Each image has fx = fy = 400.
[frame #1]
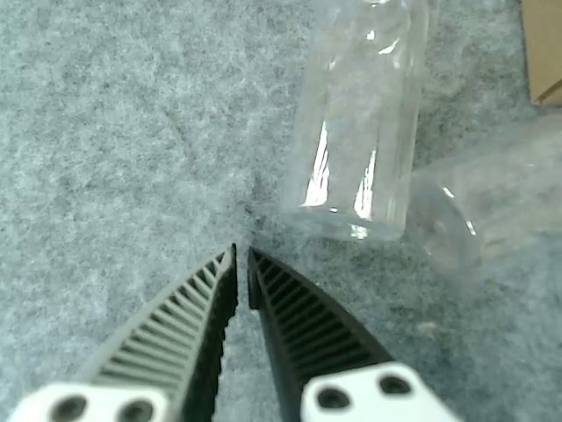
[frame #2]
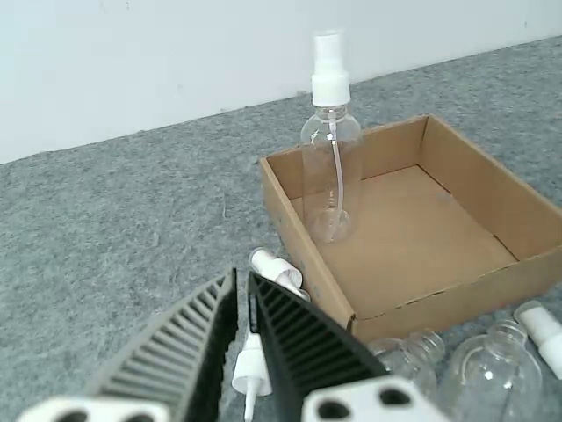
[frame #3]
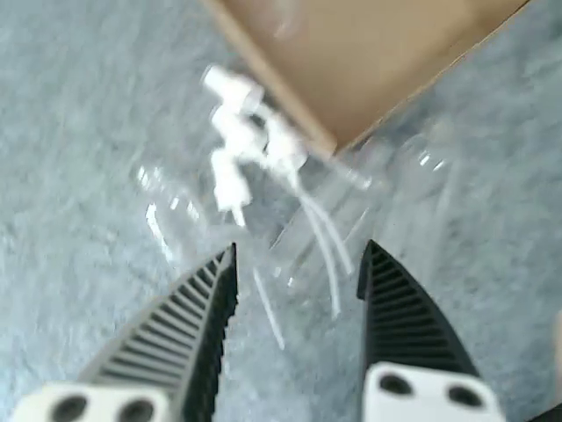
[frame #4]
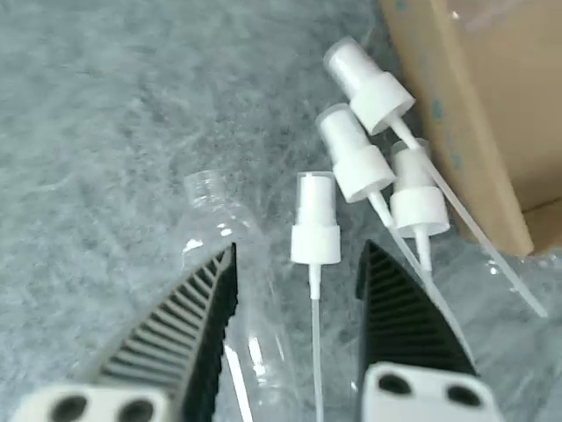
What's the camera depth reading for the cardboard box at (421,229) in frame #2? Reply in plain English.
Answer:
Maybe 37.1 centimetres.
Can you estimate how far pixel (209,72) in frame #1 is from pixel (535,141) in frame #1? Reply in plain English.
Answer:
Around 12.6 centimetres.
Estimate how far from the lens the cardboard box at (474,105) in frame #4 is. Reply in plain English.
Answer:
Around 13.5 centimetres.
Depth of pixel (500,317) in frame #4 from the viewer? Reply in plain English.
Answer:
It's about 18.9 centimetres away.
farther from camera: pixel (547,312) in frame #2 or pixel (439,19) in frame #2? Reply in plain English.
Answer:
It's pixel (439,19) in frame #2.
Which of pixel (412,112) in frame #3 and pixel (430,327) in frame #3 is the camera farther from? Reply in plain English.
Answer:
Pixel (412,112) in frame #3 is the more distant one.
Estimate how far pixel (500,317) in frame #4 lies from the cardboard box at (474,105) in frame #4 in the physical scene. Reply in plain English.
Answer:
The distance is about 10.8 centimetres.
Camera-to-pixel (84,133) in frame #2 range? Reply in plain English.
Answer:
Close to 55.3 centimetres.
